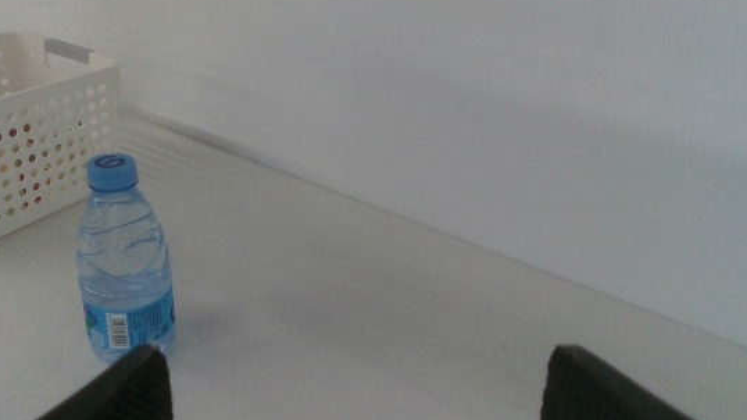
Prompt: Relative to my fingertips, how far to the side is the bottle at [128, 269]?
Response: For the bottle at [128, 269]: 14.7 cm left.

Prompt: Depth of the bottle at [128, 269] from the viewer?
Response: 44.0 cm or so.

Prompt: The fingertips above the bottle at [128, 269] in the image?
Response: No.

